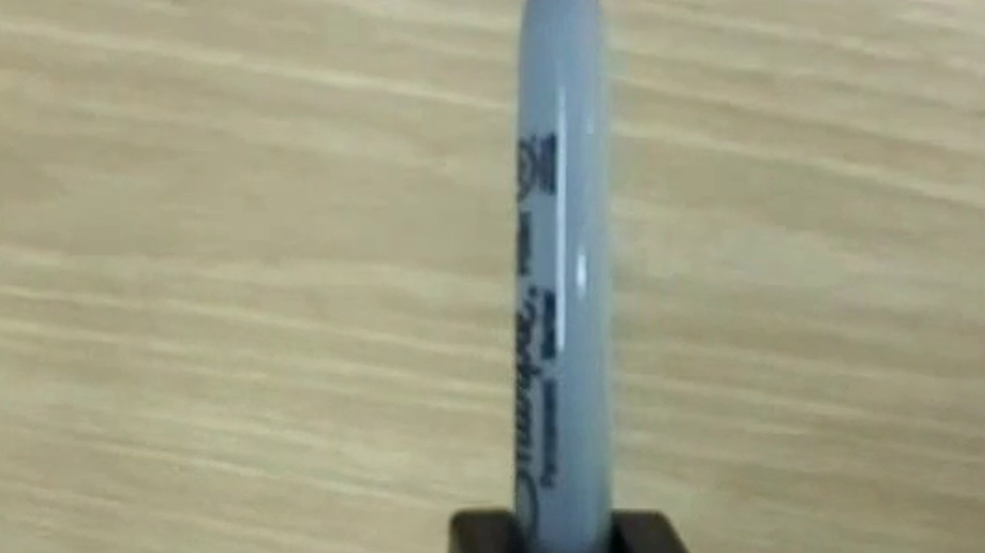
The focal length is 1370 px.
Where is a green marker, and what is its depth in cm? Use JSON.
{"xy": [565, 246], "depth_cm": 16.6}
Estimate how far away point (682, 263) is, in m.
0.299
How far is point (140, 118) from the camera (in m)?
0.315
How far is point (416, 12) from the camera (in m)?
0.292
